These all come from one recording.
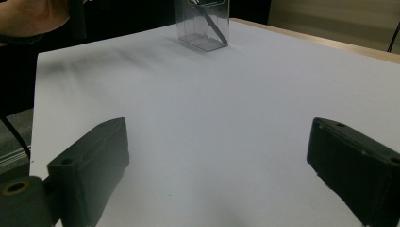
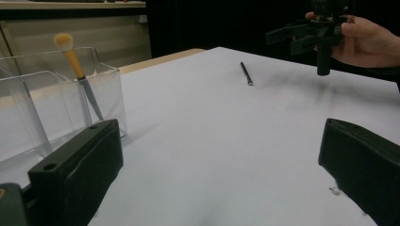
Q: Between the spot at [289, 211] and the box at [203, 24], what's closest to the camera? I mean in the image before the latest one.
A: The spot at [289, 211].
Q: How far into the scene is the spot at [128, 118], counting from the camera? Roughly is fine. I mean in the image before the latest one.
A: 0.26m.
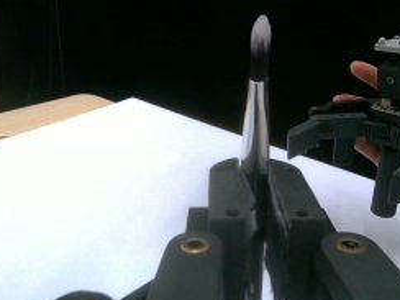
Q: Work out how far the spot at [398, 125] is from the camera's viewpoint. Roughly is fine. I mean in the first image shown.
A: 0.21m.
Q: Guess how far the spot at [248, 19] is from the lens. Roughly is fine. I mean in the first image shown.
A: 1.26m.
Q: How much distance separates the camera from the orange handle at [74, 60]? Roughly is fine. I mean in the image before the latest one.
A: 0.17m.
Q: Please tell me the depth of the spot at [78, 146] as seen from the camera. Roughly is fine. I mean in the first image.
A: 0.07m.
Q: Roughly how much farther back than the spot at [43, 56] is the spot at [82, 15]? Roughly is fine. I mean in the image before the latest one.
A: 0.81m.
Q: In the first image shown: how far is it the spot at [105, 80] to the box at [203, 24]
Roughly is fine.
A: 0.21m.
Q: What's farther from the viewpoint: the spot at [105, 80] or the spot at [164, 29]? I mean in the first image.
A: The spot at [164, 29].
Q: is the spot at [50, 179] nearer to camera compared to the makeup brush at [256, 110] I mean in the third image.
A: No.
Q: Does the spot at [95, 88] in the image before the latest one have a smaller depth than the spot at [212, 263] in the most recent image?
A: No.
